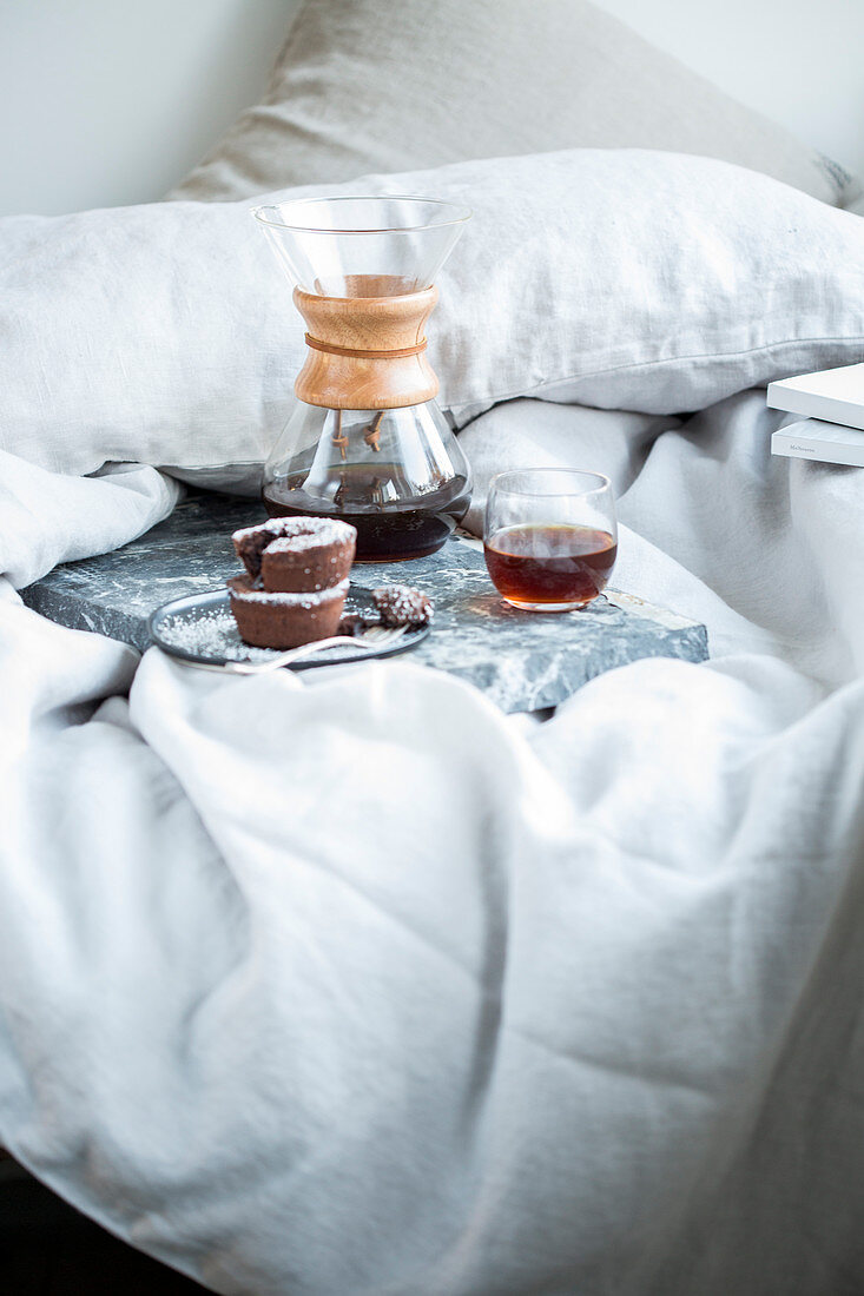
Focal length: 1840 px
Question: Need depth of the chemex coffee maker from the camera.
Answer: The chemex coffee maker sits about 43.1 in away.

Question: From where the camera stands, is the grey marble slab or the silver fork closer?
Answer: The silver fork is the nearer one.

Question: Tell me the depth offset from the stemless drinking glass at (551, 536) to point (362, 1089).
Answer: Something like -8.9 in.

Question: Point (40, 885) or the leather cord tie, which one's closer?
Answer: Point (40, 885) is the nearer one.

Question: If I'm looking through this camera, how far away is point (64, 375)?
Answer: 45.4 in.

